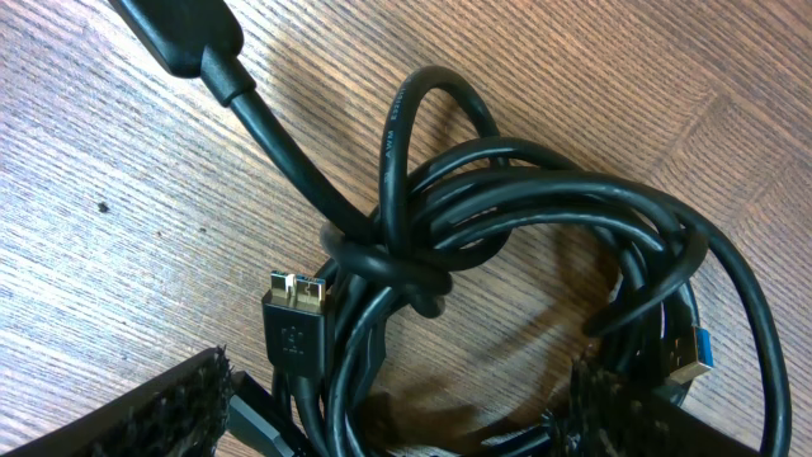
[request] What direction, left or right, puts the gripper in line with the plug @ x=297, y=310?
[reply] For the plug @ x=297, y=310, it's left.
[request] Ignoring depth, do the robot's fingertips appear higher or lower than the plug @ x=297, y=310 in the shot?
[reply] The robot's fingertips are lower in the shot.
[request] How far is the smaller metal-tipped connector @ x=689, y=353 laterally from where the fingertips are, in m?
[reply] 0.08 m to the right, roughly.
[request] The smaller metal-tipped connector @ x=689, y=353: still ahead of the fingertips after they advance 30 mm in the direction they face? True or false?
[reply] false
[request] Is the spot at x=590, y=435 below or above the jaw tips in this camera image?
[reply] In the camera image, the spot at x=590, y=435 is below the jaw tips.
